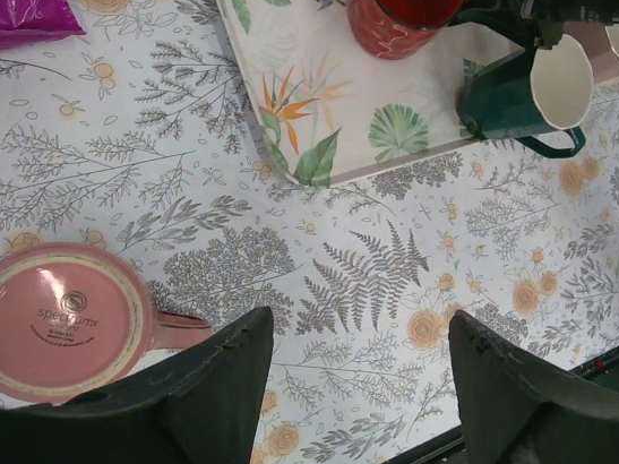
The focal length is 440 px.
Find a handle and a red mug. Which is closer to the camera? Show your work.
Handle: at (534, 146), depth ≈ 50.6 cm
Red mug: at (390, 33), depth ≈ 39.7 cm
Compare the depths: 39.7 < 50.6
Closer: red mug
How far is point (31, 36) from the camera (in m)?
0.301
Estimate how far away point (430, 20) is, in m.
0.416
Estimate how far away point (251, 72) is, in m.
0.389
